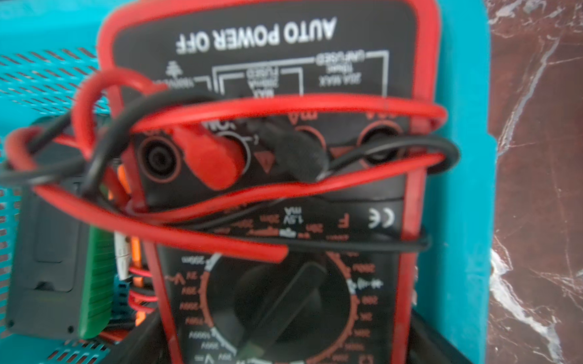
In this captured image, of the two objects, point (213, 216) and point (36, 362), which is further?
point (36, 362)

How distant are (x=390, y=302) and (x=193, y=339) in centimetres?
6.4

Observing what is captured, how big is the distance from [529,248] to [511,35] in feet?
0.49

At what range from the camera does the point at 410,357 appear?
0.271 feet

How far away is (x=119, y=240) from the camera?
0.16 metres

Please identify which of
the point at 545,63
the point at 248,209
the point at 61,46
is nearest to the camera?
the point at 248,209

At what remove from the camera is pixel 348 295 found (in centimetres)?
6.6

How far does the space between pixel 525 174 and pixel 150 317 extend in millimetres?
251

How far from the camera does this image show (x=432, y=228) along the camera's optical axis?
8.8 centimetres

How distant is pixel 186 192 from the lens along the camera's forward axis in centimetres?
6.0

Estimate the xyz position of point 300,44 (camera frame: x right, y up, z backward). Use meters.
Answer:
(0.002, 0.031, -0.054)

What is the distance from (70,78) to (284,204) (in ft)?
0.58

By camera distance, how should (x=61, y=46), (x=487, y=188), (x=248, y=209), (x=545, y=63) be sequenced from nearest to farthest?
(x=248, y=209) → (x=487, y=188) → (x=61, y=46) → (x=545, y=63)

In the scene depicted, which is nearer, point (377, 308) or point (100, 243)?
point (377, 308)

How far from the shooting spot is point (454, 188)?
8.3 centimetres

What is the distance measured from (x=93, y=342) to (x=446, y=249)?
295 millimetres

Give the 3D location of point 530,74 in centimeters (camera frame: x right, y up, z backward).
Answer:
(17.4, 7.3, -17.2)

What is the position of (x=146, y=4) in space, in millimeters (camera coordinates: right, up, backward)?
(-36, 41, -54)

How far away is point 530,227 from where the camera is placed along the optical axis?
176mm

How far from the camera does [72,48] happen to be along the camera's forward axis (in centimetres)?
11.4

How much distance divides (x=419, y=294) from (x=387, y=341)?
3.7cm

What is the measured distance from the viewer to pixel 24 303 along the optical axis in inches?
6.58

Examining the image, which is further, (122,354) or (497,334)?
(497,334)
